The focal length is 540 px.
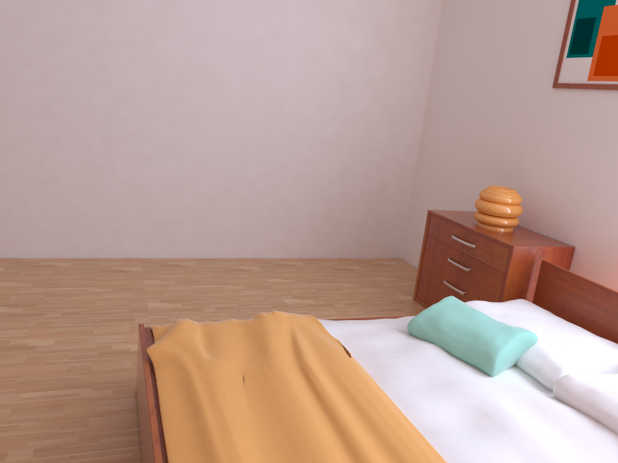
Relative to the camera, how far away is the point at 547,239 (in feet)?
9.74

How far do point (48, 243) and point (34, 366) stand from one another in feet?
4.88

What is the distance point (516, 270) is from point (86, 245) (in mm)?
2745

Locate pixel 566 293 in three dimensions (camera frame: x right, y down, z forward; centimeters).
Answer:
(125, 30, 260)

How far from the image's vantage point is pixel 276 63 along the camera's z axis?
3.76m

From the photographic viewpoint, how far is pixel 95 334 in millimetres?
2622

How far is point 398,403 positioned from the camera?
1.72m

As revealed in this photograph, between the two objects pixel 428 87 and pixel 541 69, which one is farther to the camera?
pixel 428 87

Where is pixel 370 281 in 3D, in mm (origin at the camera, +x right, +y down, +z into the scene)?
(442, 363, 3858)

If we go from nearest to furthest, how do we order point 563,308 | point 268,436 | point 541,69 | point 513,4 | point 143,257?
point 268,436 < point 563,308 < point 541,69 < point 513,4 < point 143,257

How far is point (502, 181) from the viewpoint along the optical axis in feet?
11.2

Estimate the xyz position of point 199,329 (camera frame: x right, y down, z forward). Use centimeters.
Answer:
(-42, 38, 208)

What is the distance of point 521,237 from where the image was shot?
2.95 m

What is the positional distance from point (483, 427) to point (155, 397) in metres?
1.03

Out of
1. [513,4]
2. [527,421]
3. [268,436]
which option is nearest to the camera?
[268,436]

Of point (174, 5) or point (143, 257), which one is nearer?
point (174, 5)

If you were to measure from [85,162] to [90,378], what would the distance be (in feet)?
5.74

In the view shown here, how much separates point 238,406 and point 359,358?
1.98ft

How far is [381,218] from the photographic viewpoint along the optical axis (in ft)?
14.4

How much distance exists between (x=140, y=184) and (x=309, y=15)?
1662 millimetres

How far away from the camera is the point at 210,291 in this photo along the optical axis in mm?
3333

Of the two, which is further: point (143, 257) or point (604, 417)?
point (143, 257)

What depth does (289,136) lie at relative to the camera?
393 cm
